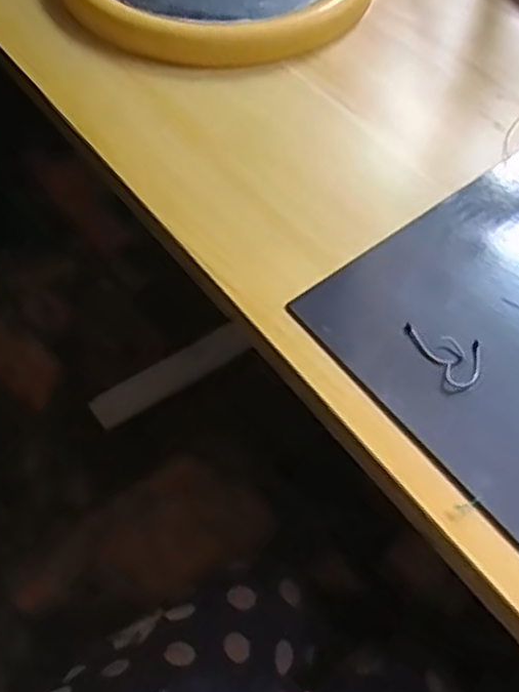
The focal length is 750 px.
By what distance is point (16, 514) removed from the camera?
1.066 meters

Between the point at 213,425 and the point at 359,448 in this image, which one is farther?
the point at 213,425

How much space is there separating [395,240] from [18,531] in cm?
89.0

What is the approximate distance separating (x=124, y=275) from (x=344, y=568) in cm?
59.8

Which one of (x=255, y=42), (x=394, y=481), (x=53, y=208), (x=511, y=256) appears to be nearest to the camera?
(x=394, y=481)

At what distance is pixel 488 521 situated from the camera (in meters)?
0.263

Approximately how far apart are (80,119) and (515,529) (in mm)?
260

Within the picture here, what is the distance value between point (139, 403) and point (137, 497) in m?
0.138

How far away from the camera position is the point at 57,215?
1.321 m

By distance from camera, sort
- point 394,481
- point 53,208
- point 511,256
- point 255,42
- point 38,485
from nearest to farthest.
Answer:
point 394,481 → point 511,256 → point 255,42 → point 38,485 → point 53,208

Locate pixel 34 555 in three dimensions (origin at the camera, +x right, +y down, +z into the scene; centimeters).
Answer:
(-31.7, 29.3, 105.2)

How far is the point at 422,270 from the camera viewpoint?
0.316 meters

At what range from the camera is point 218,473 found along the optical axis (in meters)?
1.109

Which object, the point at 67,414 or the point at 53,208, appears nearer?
the point at 67,414

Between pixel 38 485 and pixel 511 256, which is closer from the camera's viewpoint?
pixel 511 256

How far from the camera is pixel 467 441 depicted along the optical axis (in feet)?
0.909

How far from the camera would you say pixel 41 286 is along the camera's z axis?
1.278 metres

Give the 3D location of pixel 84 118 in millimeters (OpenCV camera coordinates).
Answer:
(-85, -110, 352)

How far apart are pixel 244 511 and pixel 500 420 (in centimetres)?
85.5

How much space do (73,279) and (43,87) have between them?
0.946 metres

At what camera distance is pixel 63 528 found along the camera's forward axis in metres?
1.069

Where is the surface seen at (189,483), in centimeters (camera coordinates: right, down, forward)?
(-10.3, 20.1, 110.7)

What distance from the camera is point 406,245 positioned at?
1.062 feet
